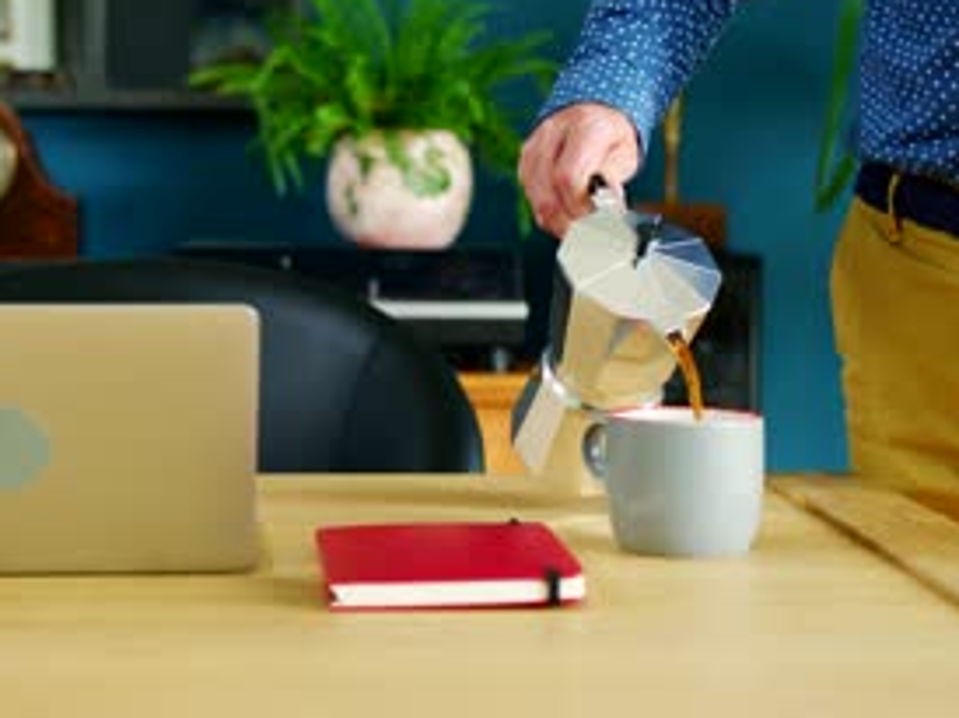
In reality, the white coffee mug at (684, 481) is 0.3 feet wide.
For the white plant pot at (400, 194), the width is 0.5 feet.
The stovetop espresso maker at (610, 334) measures 0.3 feet across.
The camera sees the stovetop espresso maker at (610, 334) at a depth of 5.5 feet.
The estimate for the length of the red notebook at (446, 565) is 0.5 feet.
